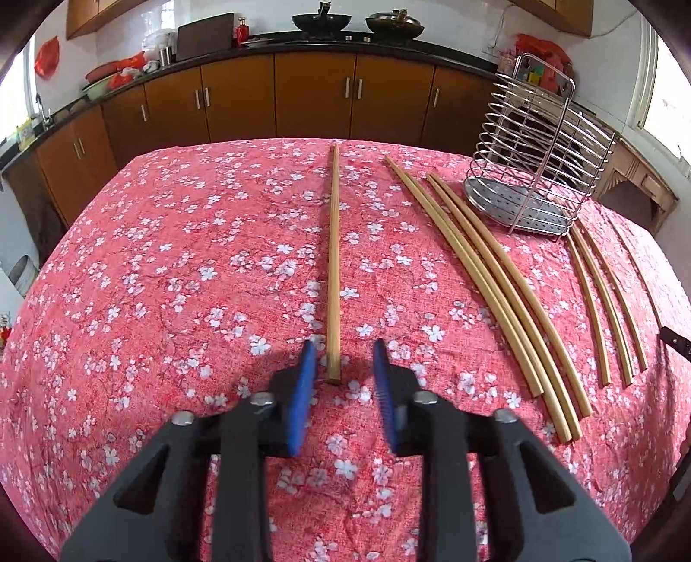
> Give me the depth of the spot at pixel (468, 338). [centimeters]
approx. 14.0 cm
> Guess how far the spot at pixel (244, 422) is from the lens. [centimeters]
approx. 6.4 cm
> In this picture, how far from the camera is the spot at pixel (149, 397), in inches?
approx. 4.0 in
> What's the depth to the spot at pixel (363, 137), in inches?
approx. 48.3 in
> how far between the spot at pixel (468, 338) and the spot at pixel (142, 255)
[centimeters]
approx. 23.4 cm
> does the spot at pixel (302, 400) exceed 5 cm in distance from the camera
yes
